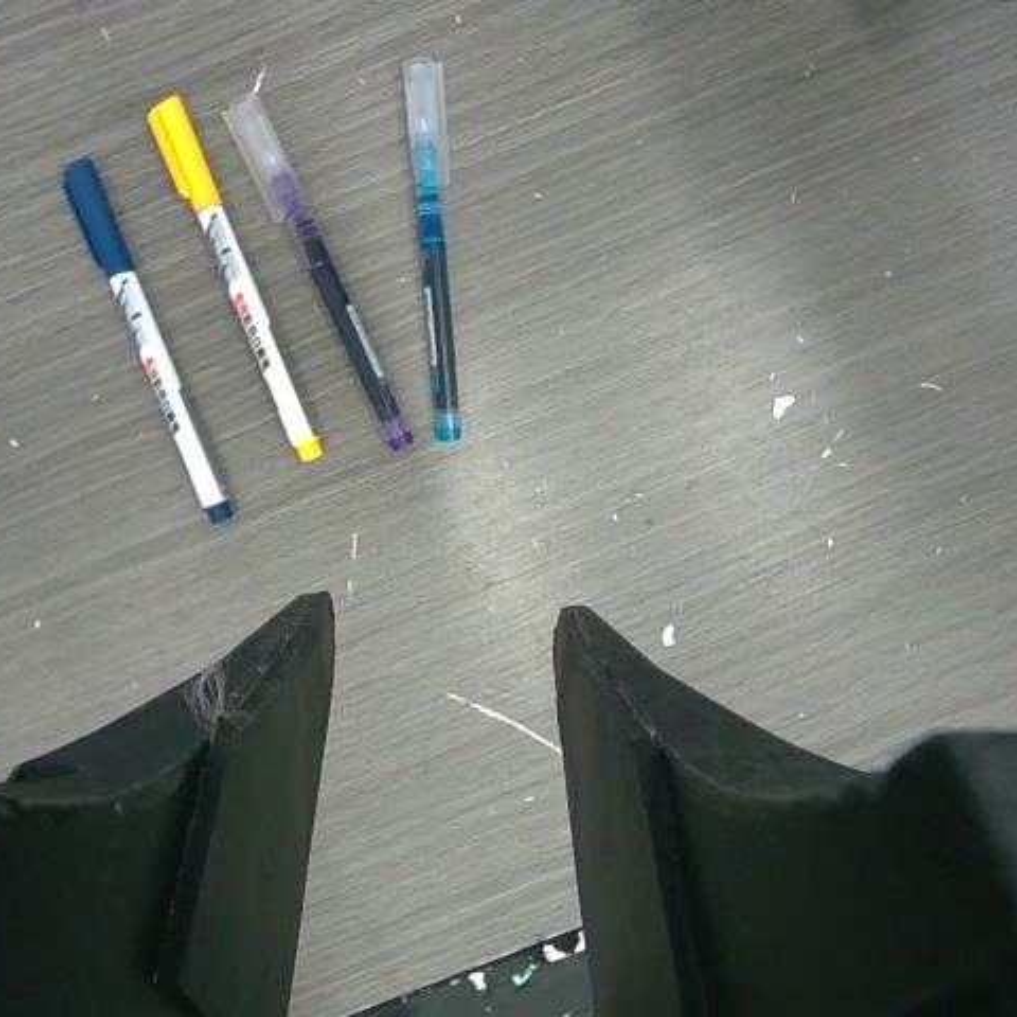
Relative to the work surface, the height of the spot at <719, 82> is 0.0 centimeters.
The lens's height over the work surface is 33.2 centimeters.
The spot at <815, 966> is 29.2 centimeters above the work surface.
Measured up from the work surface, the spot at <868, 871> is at 29.6 centimeters.
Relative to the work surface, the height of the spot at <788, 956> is 28.9 centimeters.
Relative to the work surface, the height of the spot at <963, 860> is 30.2 centimeters.
